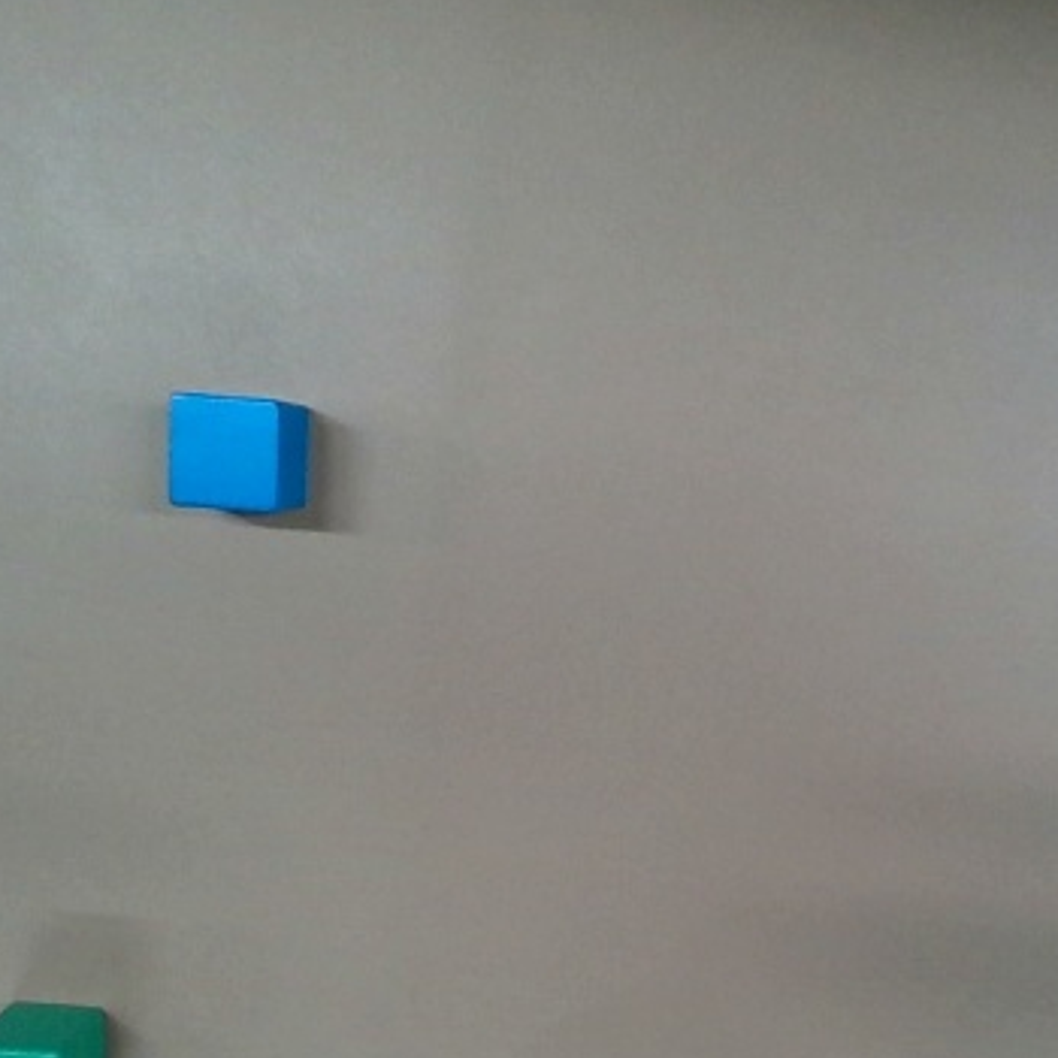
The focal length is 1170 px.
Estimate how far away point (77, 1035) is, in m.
0.58
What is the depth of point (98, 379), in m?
0.55
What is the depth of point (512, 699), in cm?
58.4
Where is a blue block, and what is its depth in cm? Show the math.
Position in the image: (237, 448)
Opposite edges: (171, 451), (307, 456)
Apparent size = sqrt((307 - 171)^2 + (456 - 451)^2) = 136 px
Actual size: about 5.8 cm
Distance from the camera = focal length * actual size / apparent size = 1170 * 5.8 / 136 = 49.9 cm
